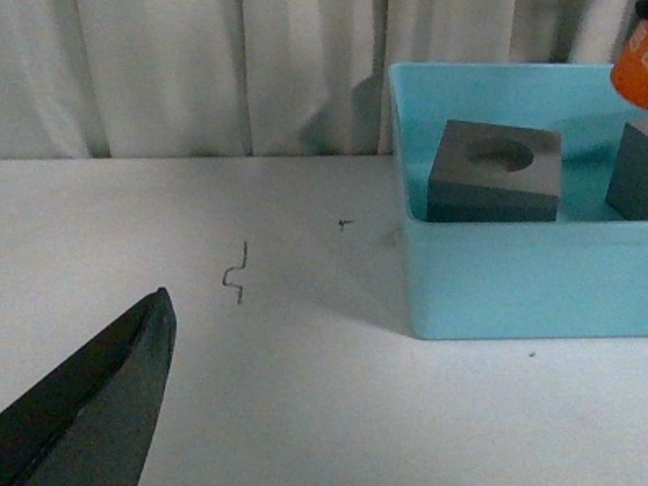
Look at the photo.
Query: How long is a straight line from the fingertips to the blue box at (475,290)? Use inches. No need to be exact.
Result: 12 in
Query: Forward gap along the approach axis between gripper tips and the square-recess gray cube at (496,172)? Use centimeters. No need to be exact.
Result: 30 cm
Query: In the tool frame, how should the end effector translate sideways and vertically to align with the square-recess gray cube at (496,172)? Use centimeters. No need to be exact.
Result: 8 cm to the right, 16 cm down
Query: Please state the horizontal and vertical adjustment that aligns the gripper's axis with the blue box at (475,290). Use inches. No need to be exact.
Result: 2 in to the right, 8 in down
